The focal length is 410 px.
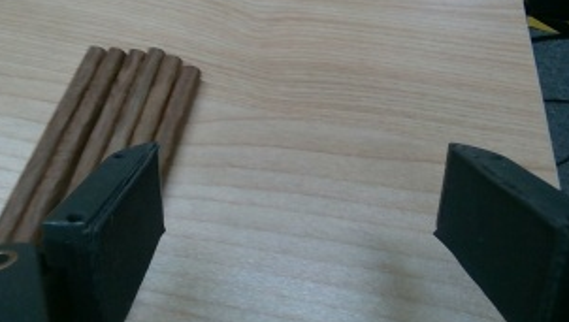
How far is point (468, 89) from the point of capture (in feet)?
0.516

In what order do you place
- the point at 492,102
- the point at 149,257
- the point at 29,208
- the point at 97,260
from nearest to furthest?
the point at 97,260, the point at 149,257, the point at 29,208, the point at 492,102

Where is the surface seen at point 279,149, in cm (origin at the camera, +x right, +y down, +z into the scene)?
(-0.2, -0.4, 14.0)

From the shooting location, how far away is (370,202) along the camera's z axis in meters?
0.132

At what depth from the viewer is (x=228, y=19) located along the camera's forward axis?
0.170 m

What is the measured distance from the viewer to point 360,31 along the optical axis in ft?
0.558

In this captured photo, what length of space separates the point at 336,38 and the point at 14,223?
5.20 inches

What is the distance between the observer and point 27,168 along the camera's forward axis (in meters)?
0.125

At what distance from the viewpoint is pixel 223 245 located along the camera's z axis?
0.123 meters

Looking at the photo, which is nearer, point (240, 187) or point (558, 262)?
point (558, 262)

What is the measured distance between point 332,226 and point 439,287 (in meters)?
0.034

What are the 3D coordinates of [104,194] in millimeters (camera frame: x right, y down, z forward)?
(-32, 6, 71)

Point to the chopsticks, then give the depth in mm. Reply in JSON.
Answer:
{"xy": [113, 117], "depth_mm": 136}

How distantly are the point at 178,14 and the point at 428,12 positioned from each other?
0.109 m

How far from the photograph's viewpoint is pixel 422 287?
12.0cm

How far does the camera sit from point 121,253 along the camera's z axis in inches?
2.83

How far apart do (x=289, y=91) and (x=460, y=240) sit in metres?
0.083

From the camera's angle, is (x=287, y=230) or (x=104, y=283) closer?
(x=104, y=283)
